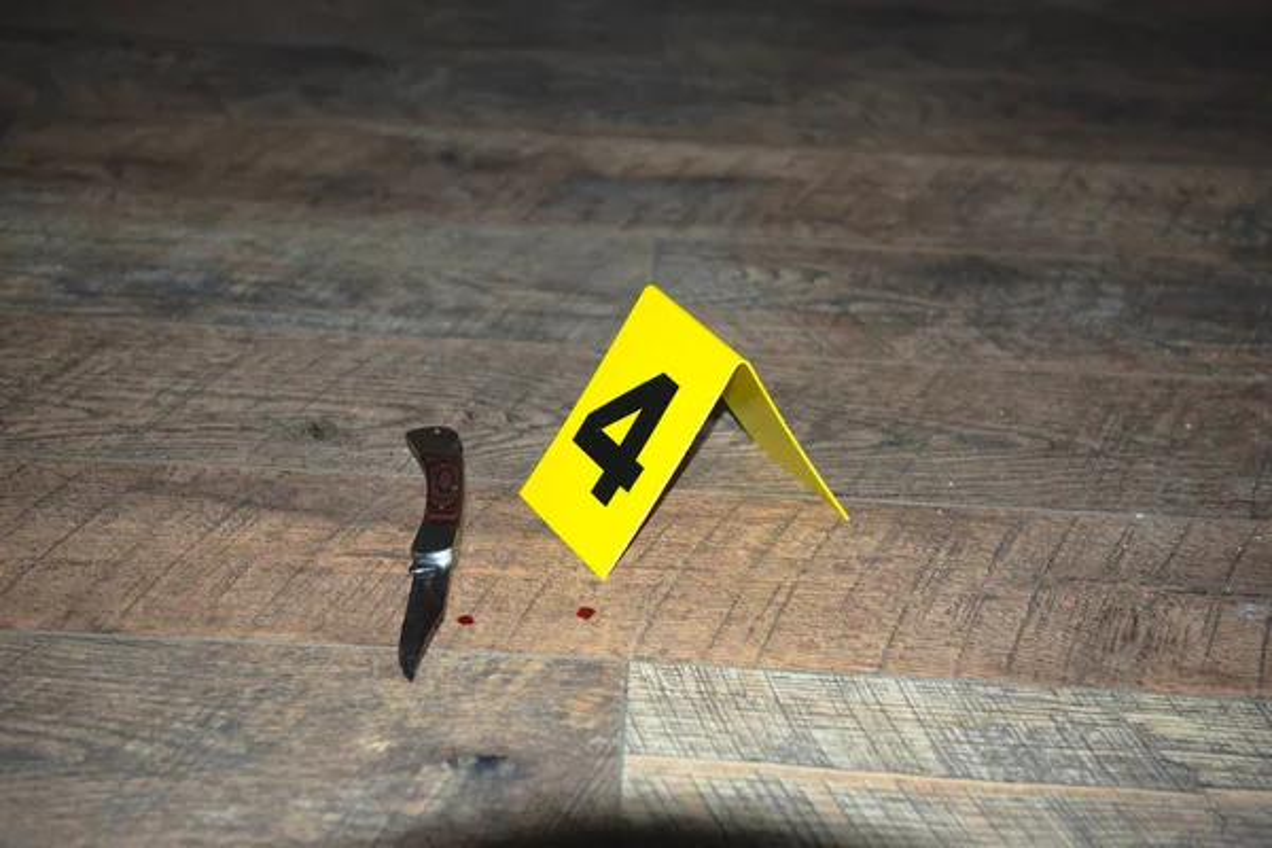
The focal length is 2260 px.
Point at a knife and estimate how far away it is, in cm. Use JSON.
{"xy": [433, 539], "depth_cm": 110.5}
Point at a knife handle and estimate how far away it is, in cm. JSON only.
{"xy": [439, 471], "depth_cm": 116.6}
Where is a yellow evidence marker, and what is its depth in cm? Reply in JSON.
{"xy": [649, 429], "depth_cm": 109.6}
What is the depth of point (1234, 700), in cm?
105.2
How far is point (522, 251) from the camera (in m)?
1.429
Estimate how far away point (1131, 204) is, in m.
1.524
